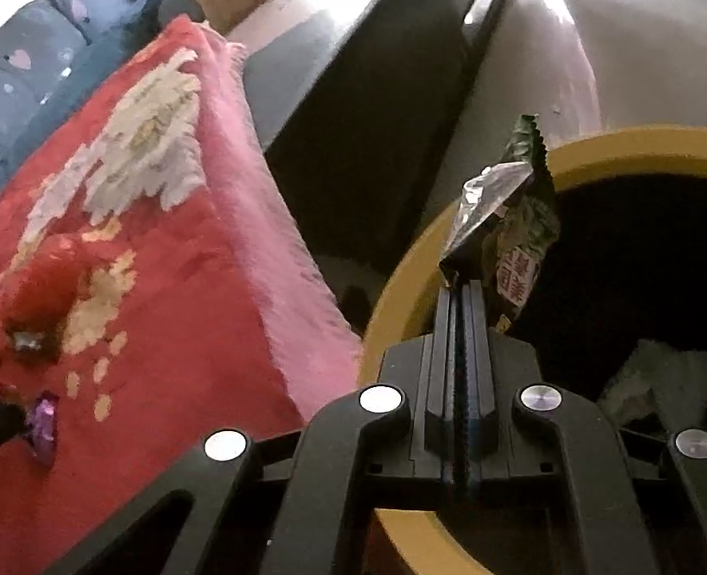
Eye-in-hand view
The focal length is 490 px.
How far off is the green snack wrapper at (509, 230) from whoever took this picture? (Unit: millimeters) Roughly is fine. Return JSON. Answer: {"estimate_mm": 129}
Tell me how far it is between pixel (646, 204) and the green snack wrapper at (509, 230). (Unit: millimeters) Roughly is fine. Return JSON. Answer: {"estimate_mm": 180}
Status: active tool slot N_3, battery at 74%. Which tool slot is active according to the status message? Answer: N_3
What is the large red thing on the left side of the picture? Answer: A fuzzy red blanket or rug
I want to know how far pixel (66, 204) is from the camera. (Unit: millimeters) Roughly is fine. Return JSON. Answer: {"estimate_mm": 455}
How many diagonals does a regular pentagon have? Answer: A regular pentagon has five diagonals.
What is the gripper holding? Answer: A crumpled wrapper
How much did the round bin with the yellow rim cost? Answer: Can't tell from the photo
